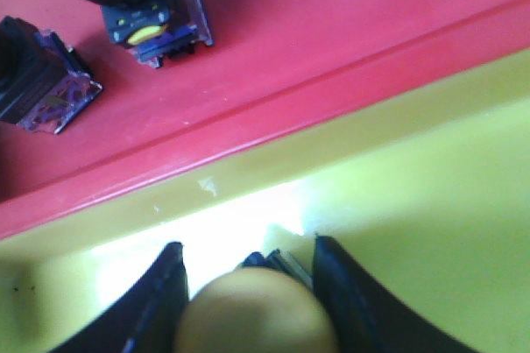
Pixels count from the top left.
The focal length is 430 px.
the red tray at (322, 36) L-R distance from jaws (inches): 1.1 right
Image vertical correction to aim the gripper at the red tray at (322, 36): up
range to the red tray at (322, 36) (inches): 6.9
